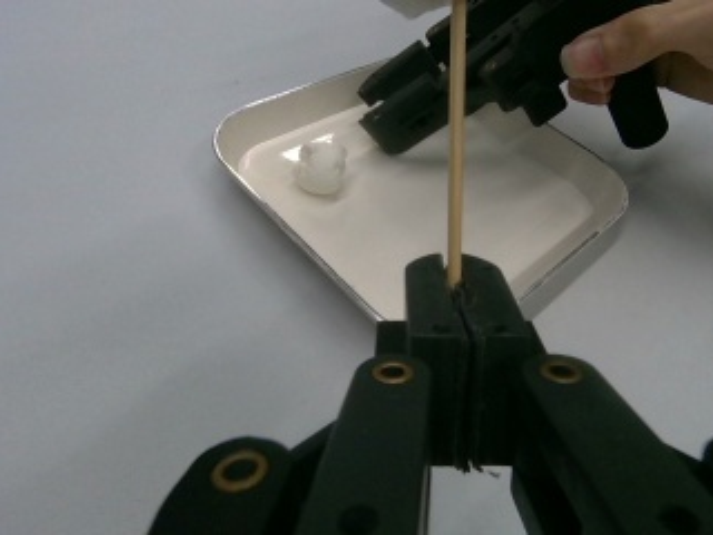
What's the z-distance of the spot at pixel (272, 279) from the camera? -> 19.0 cm.
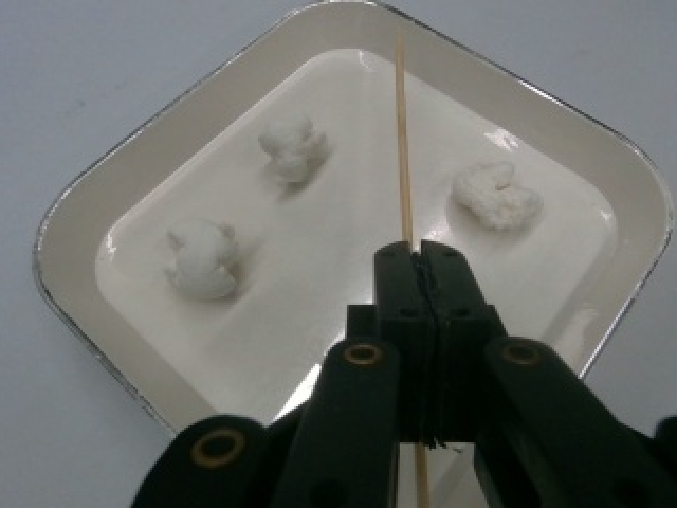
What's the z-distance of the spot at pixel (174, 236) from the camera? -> 13.7 cm.
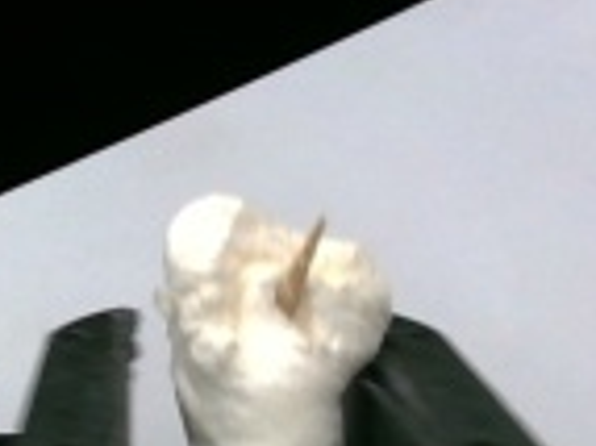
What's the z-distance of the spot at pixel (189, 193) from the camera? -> 43.0 cm.
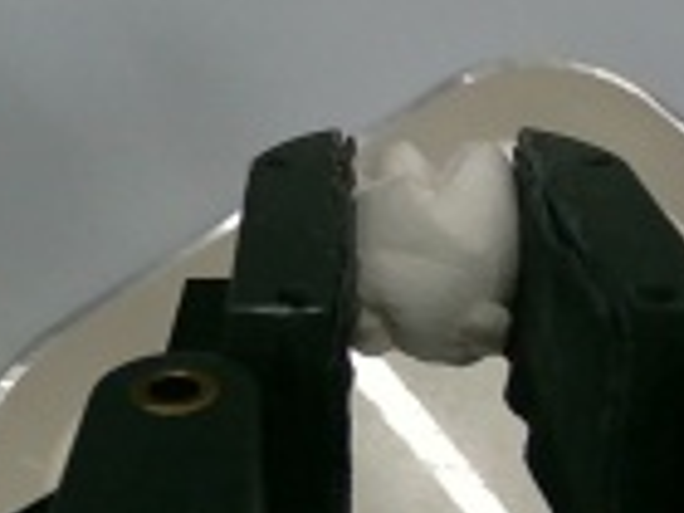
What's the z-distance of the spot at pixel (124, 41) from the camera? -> 26.2 cm.
